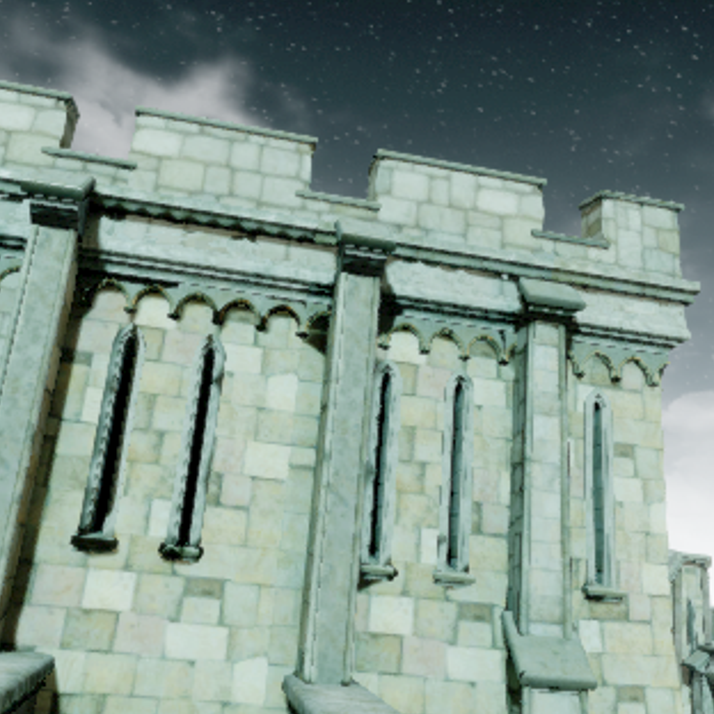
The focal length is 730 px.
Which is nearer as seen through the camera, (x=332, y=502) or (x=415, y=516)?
(x=332, y=502)

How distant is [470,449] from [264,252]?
3583mm

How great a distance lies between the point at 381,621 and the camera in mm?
8513

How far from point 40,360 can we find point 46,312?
22.1 inches

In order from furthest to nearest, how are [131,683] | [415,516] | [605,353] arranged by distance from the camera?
[605,353], [415,516], [131,683]

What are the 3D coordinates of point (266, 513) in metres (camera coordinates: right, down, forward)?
(-1.07, 1.83, 8.57)

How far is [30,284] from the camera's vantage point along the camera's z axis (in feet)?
26.6

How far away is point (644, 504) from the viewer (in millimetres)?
9626

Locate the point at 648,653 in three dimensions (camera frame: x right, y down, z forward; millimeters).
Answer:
(3529, 3589, 9094)

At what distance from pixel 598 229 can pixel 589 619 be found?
521 cm

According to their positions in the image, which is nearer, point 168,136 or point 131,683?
point 131,683

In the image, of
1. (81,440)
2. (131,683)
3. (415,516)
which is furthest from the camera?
(415,516)

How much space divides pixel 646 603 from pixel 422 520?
119 inches

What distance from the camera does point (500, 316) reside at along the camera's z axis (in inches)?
382

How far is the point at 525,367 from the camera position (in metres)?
9.80

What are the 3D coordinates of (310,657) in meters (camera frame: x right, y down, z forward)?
(-0.50, 3.14, 7.68)

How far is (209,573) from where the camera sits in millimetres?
8252

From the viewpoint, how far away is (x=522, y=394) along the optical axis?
9344 mm

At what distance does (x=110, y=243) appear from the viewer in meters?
8.73

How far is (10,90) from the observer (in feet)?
29.6

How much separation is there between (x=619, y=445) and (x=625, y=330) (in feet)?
5.01

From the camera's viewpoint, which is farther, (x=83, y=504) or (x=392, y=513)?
(x=392, y=513)

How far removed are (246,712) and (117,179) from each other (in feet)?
21.0
